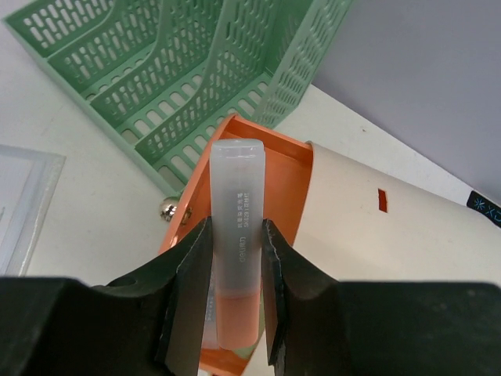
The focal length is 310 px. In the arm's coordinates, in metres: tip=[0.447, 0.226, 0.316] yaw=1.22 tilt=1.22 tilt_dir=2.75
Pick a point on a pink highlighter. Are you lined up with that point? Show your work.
Pink highlighter: pixel (237, 158)
Where the gripper would land if it went straight down: (237, 226)
Gap right in the picture ≈ -0.003 m
Gap up in the picture ≈ 0.025 m
Picture right, in the arm's axes = (cos(yaw), sin(yaw)) = (cos(1.22), sin(1.22)) = (0.344, 0.939)
Picture up, in the arm's axes = (-sin(yaw), cos(yaw)) = (-0.939, 0.344)
Move = gap right * picture right + gap up * picture up = -0.003 * (0.344, 0.939) + 0.025 * (-0.939, 0.344) = (-0.025, 0.006) m
Target = tip + move = (0.447, 0.226) + (-0.025, 0.006) = (0.422, 0.232) m
Length of the move = sqrt((-0.025)^2 + 0.006^2) = 0.026 m
Lined up (within 0.02 m)? 0.026 >= 0.02, so no
